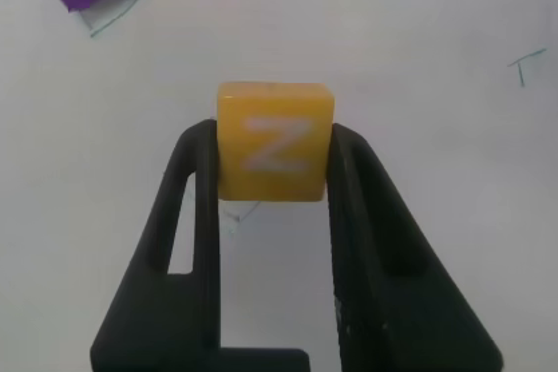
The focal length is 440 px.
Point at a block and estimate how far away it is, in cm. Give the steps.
Pixel: (273, 121)
Endpoints: (219, 140), (329, 142)
Size in pixels = √((329 − 219)² + (142 − 140)²) = 110 px
Physical size ≈ 2.8 cm
Depth = focal length × physical size ÷ size in pixels = 440 × 2.8 ÷ 110 = 11.2 cm
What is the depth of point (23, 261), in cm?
22.8
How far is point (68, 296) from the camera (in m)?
0.235
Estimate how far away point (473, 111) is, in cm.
20.9
